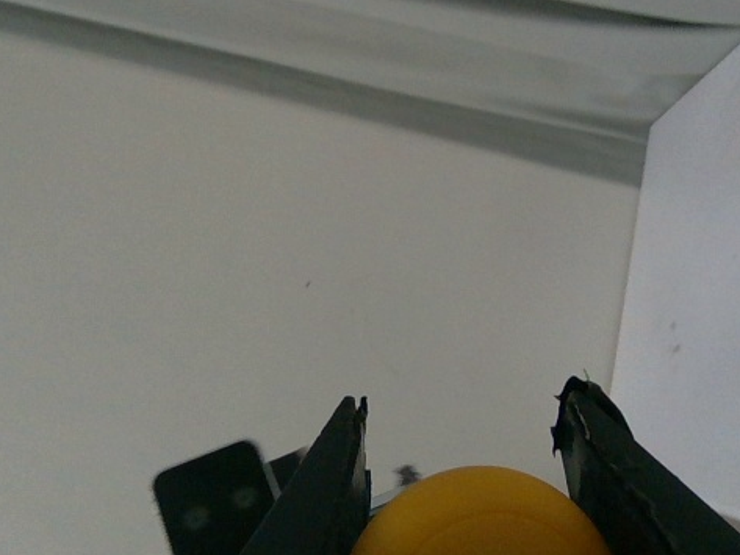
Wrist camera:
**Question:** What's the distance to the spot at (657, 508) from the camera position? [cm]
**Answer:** 7.0 cm

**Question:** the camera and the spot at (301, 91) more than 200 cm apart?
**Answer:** nope

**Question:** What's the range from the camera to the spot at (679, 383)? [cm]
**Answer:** 63.5 cm

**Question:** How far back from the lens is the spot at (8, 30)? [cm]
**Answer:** 88.4 cm

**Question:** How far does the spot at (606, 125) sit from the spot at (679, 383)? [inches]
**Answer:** 15.1 in

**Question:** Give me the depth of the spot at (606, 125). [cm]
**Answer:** 84.7 cm

